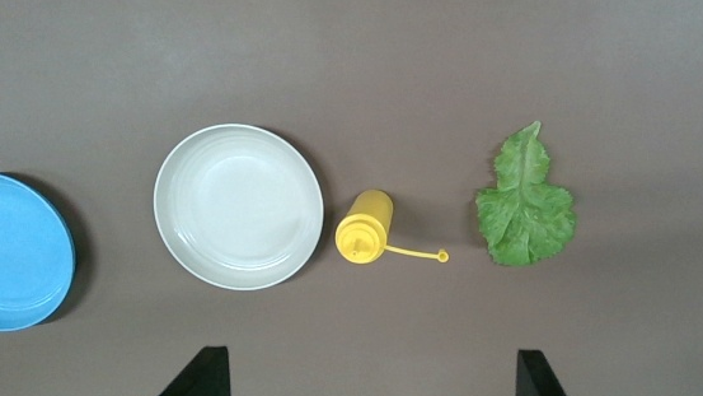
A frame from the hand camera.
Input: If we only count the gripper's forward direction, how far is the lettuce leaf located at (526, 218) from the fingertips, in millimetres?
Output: 412mm.
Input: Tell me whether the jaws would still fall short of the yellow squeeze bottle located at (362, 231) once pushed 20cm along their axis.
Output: yes
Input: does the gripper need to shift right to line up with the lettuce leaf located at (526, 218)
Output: yes
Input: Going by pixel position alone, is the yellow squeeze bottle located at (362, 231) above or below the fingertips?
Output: In the picture, the yellow squeeze bottle located at (362, 231) is above the fingertips.
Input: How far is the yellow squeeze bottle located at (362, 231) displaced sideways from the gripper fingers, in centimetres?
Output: Roughly 2.9cm left for the yellow squeeze bottle located at (362, 231).
